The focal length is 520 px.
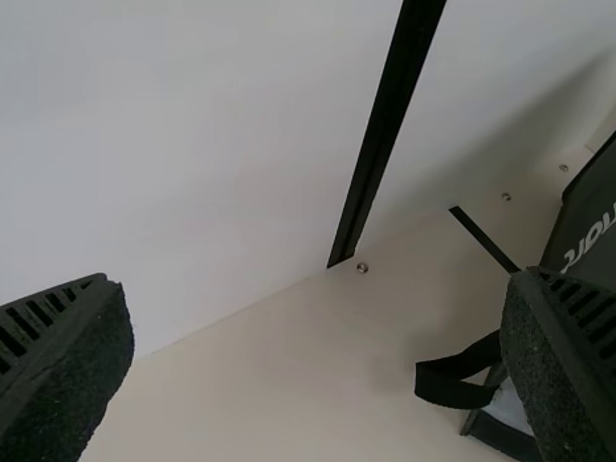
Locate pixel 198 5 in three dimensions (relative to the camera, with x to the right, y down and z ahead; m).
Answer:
(-0.053, -0.110, 0.260)

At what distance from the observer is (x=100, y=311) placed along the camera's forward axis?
0.10 metres

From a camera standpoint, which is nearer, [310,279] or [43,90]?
[43,90]

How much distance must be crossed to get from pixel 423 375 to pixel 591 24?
1.323 ft

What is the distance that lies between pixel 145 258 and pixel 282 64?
6.61 inches

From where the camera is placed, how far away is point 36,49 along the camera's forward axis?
9.14 inches

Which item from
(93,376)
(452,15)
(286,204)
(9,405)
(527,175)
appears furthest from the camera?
(527,175)

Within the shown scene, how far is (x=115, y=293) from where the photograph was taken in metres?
0.11

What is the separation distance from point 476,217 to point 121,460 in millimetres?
480

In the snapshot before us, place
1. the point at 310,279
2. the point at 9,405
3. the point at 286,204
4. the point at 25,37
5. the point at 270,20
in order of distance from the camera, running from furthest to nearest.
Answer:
the point at 310,279
the point at 286,204
the point at 270,20
the point at 25,37
the point at 9,405

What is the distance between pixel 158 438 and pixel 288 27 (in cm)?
34.1

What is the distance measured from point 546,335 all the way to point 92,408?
0.277ft

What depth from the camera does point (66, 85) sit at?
0.25m

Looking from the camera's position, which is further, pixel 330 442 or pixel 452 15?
pixel 330 442

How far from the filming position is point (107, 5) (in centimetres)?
23.5

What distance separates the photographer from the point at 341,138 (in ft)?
1.35

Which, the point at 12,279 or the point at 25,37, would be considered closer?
the point at 25,37

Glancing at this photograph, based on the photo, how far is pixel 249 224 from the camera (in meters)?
0.42

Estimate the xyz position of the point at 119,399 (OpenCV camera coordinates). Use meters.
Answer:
(-0.160, 0.144, 0.452)

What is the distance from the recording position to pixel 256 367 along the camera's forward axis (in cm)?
48.8

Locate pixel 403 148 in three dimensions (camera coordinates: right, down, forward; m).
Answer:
(0.091, -0.077, 0.484)

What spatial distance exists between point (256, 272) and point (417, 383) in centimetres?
18.2

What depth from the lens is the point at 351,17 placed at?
1.062 feet
